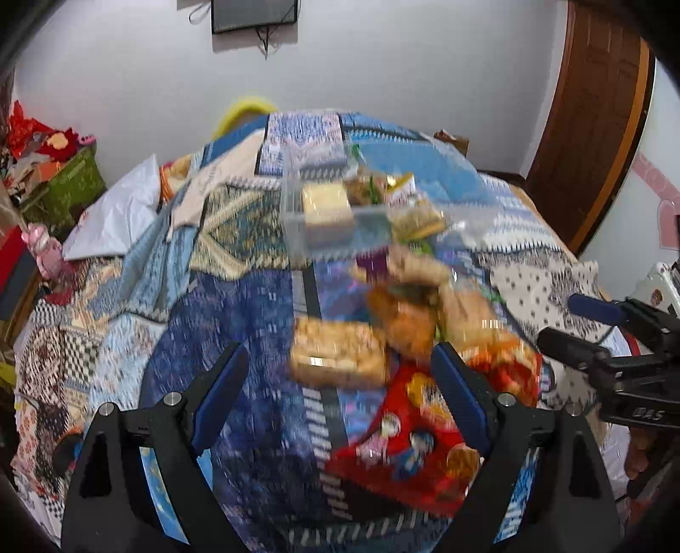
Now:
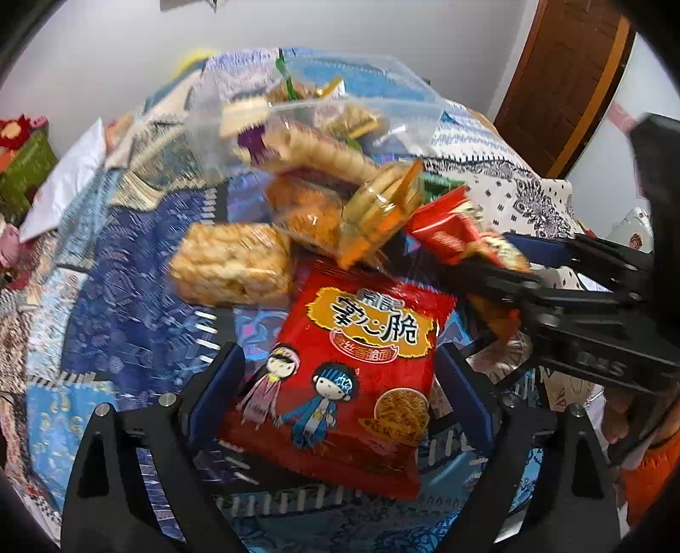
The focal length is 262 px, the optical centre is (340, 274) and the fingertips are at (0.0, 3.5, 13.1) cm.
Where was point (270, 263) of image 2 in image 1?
[374, 360]
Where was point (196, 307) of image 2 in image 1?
[301, 385]
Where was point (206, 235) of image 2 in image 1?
[316, 331]
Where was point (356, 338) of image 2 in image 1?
[436, 414]
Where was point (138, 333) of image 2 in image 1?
[241, 401]
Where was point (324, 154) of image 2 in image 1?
[423, 274]
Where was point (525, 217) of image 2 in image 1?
[556, 307]
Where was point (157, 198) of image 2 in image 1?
[239, 269]
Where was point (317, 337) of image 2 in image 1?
[410, 416]
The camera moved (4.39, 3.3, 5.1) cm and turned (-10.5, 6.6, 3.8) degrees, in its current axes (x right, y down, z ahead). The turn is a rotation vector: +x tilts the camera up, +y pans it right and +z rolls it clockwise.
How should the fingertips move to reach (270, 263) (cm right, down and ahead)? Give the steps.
Match in image 1: (374, 360)
Lens distortion: small
With the camera's turn undone = (374, 360) rotated by (10.5, -6.6, -3.8) degrees = (347, 307)
Parallax in x = 347 - 270 = 77 px
Pixels from centre = 347 - 340 = 7 px
Depth = (focal length · move right - pixels from centre · move ahead) / parallax = (262 · 4.39 - 7 · 5.1) / 77 = (1150.18 - 35.7) / 77 = 1114.48 / 77 = 14.5 cm
Right of the camera ≈ -4.0 cm
Down from the camera ≈ -0.7 cm
From the fingertips = (right, down, depth) - fingertips = (-4.0, -0.7, 14.5) - (0.0, 3.5, 13.1) = (-4.0, -4.2, 1.4) cm
Between the fingers? no
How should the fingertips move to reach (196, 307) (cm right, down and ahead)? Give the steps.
Match in image 1: (301, 385)
Lens distortion: too large to triangulate
Depth ≈ 14.7 cm
Right of the camera ≈ -9.1 cm
Down from the camera ≈ 2.1 cm
From the fingertips = (right, down, depth) - fingertips = (-9.1, 2.1, 14.7) - (0.0, 3.5, 13.1) = (-9.1, -1.4, 1.6) cm
Between the fingers? no
